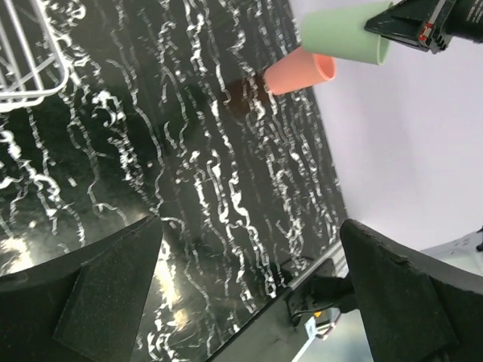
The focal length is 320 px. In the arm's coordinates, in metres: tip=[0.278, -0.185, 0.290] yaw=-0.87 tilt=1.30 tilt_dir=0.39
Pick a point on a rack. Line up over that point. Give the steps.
Rack: at (29, 77)
Spot straight below the gripper: (54, 252)
Error right in the picture ≈ -0.059 m
Error up in the picture ≈ 0.178 m
Picture right, in the arm's axes = (cos(yaw), sin(yaw)) = (cos(-0.87), sin(-0.87)) = (0.645, -0.764)
Picture up, in the arm's axes = (-sin(yaw), cos(yaw)) = (0.764, 0.645)
Move = error right × picture right + error up × picture up = -0.059 × (0.645, -0.764) + 0.178 × (0.764, 0.645) = (0.098, 0.160) m
Target = tip + move = (0.278, -0.185) + (0.098, 0.160) = (0.376, -0.025) m
Length of the move = √(0.098² + 0.160²) = 0.188 m
Already lined up (within 0.02 m)? 0.188 ≥ 0.02, so no
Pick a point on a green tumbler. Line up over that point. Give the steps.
Green tumbler: at (343, 33)
Spot straight below the gripper: (54, 252)
Error right in the picture ≈ 0.254 m
Error up in the picture ≈ 0.325 m
Picture right, in the arm's axes = (cos(yaw), sin(yaw)) = (cos(-0.87), sin(-0.87)) = (0.645, -0.764)
Picture up, in the arm's axes = (-sin(yaw), cos(yaw)) = (0.764, 0.645)
Move = error right × picture right + error up × picture up = 0.254 × (0.645, -0.764) + 0.325 × (0.764, 0.645) = (0.412, 0.016) m
Target = tip + move = (0.278, -0.185) + (0.412, 0.016) = (0.690, -0.169) m
Length of the move = √(0.412² + 0.016²) = 0.412 m
Already lined up (within 0.02 m)? 0.412 ≥ 0.02, so no
